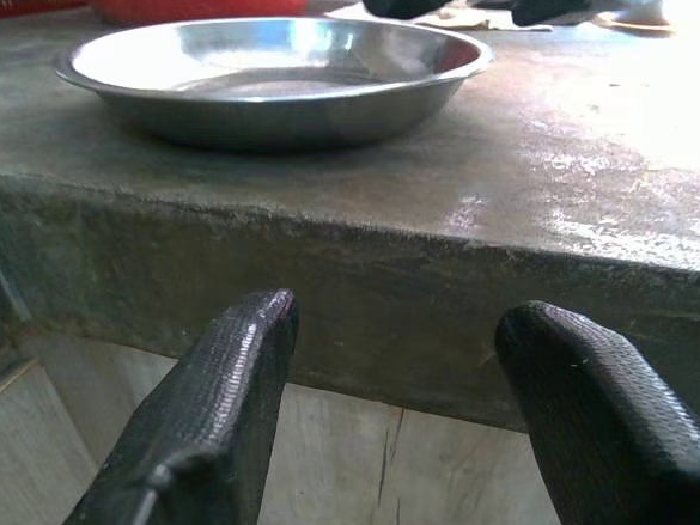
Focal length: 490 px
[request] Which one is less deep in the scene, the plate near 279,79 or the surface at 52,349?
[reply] surface at 52,349
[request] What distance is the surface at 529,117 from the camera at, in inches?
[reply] 9.1
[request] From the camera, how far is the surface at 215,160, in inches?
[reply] 7.2
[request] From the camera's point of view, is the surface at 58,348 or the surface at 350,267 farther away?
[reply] surface at 58,348
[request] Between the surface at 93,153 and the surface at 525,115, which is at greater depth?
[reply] surface at 525,115
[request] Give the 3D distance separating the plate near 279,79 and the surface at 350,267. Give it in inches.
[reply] 6.6
